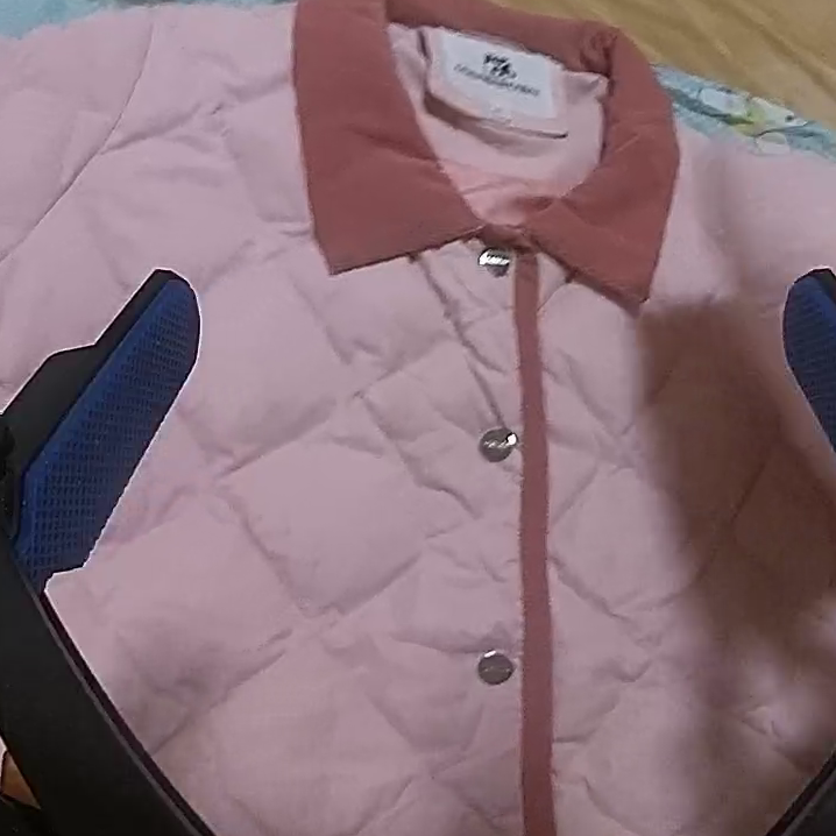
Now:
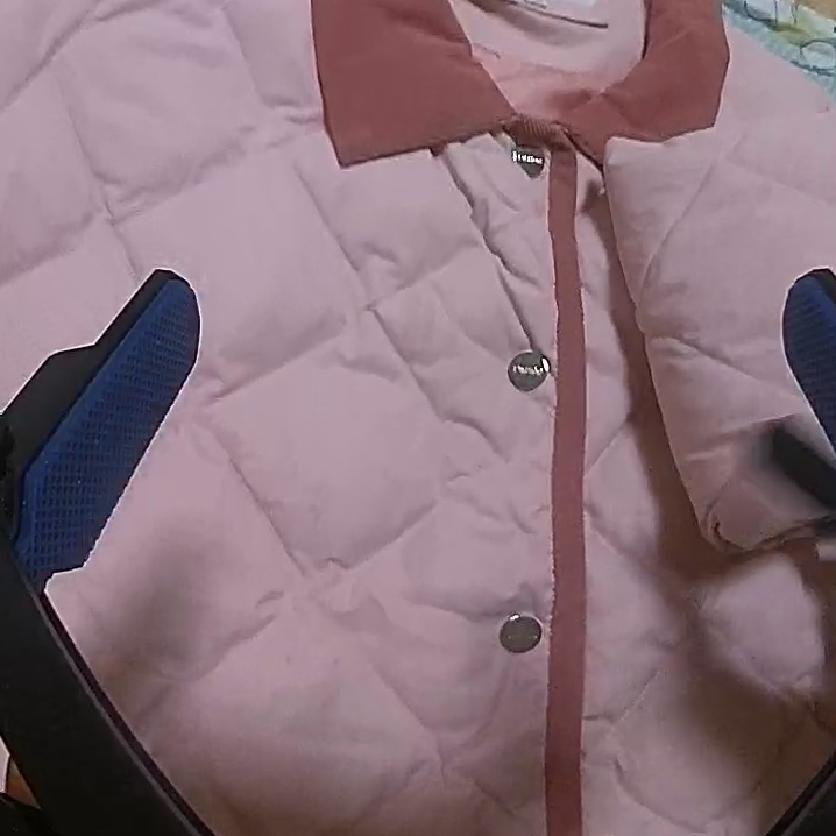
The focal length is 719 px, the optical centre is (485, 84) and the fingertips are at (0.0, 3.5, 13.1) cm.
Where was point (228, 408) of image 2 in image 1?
[238, 480]
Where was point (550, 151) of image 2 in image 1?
[515, 253]
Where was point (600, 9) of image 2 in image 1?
[559, 120]
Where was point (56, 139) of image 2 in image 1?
[82, 254]
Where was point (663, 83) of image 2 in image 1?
[617, 186]
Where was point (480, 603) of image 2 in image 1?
[458, 641]
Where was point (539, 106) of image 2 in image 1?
[504, 213]
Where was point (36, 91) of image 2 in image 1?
[61, 211]
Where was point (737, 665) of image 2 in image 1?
[697, 696]
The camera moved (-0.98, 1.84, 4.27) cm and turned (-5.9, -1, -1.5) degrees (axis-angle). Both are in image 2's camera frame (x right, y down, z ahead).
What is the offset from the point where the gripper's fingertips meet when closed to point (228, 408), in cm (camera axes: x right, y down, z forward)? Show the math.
Same point in image 1: (238, 480)
Lens distortion: too large to triangulate
Estimated depth ≈ 20.6 cm
Right of the camera ≈ -8.4 cm
Down from the camera ≈ 10.6 cm
From the fingertips = (right, down, depth) - fingertips = (-8.4, 10.6, 20.6) - (0.0, 3.5, 13.1) = (-8.4, 7.1, 7.5) cm
Between the fingers? no
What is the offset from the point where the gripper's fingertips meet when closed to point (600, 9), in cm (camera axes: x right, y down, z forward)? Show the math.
Same point in image 1: (559, 120)
Lens distortion: small
Corrected for the turn = (559, 120) rotated by (5.9, 1, 1.5) degrees = (572, 48)
Shift in y = 48 - 9 = 39 px
Pixels from centre = 48 - 84 = -36 px
Depth = (focal length · move down - pixels from centre · move ahead) / shift = (719 · 1.84 - (-36) · 4.27) / 39 = (1322.96 - (-153.72)) / 39 = 1476.68 / 39 = 37.9 cm
Right of the camera = (x - centre x) · depth / focal length = (600 - 485) · 37.9 / 719 = 6.1 cm
Down from the camera = (y - centre y) · depth / focal length = (9 - 84) · 37.9 / 719 = -4.0 cm
From the fingertips = (right, down, depth) - fingertips = (6.1, -4.0, 37.9) - (0.0, 3.5, 13.1) = (6.1, -7.5, 24.8) cm
Between the fingers? no
